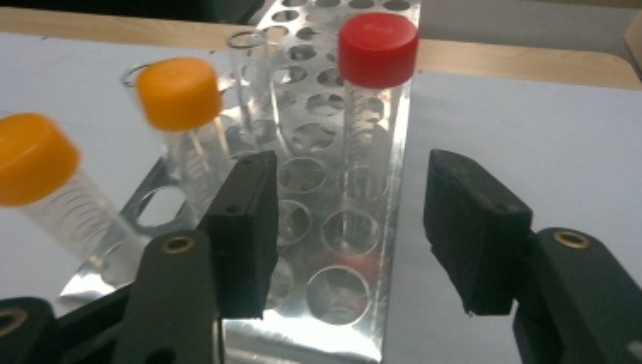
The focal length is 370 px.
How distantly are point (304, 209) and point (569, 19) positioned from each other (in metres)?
2.312

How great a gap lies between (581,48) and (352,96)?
6.734 feet

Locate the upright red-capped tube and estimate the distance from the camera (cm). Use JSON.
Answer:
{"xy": [371, 123], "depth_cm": 11.2}

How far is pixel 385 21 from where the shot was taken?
0.100 metres

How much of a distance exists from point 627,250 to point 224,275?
0.225 metres

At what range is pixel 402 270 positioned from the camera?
19.8 centimetres

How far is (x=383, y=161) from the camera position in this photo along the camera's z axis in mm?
128

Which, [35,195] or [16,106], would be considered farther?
[16,106]

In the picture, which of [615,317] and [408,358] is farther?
[408,358]

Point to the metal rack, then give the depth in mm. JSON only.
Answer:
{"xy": [318, 334], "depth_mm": 104}

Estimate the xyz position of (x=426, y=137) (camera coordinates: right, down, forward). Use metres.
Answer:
(0.076, -0.032, 0.269)

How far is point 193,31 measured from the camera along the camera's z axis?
445 mm

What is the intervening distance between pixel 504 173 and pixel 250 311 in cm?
21.5

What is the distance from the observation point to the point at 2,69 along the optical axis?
0.364m

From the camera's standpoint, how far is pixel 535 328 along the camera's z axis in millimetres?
69

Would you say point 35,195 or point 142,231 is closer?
point 35,195

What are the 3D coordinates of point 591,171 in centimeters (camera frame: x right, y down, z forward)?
(17.8, -0.7, 24.0)

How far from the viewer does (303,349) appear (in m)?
0.102

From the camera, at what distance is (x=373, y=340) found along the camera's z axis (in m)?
0.102
